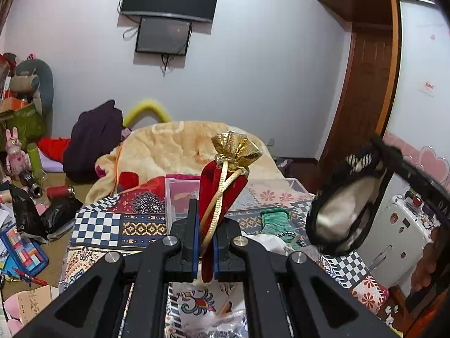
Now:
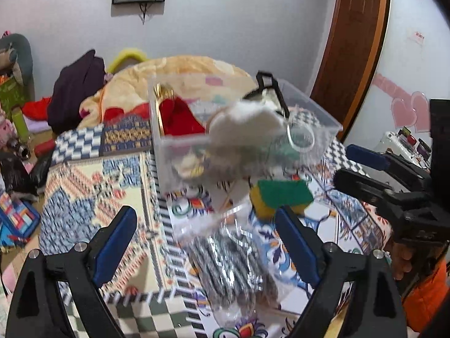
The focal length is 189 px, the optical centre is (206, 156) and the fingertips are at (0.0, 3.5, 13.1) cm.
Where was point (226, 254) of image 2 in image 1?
out of view
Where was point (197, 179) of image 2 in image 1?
[203, 285]
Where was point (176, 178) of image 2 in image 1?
[186, 284]
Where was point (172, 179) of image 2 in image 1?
[183, 284]
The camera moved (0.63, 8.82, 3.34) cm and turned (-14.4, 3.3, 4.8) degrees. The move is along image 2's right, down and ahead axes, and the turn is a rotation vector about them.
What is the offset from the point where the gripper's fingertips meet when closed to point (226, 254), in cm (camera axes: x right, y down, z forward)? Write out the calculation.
In image 1: out of view, so can't triangulate
Depth by eye ≈ 13.7 cm
Right of the camera ≈ 1.6 cm
Down from the camera ≈ 7.8 cm
From the fingertips = (right, down, depth) − fingertips = (1.6, 7.8, 13.7) − (0.0, 3.5, 13.1) = (1.6, 4.3, 0.6) cm
Is that point where the fingertips would close? no
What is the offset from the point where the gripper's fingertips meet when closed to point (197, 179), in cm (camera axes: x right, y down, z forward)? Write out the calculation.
In image 1: (203, 285)
Lens distortion: too large to triangulate
Depth by eye ≈ 20.5 cm
Right of the camera = (x − centre x) × depth ÷ focal length = (197 − 206) × 20.5 ÷ 189 = -1.0 cm
Down from the camera = (y − centre y) × depth ÷ focal length = (179 − 156) × 20.5 ÷ 189 = 2.5 cm
From the fingertips = (right, down, depth) − fingertips = (-1.0, 2.5, 20.5) − (0.0, 3.5, 13.1) = (-1.0, -1.0, 7.4) cm
Is that point where the fingertips would close? no
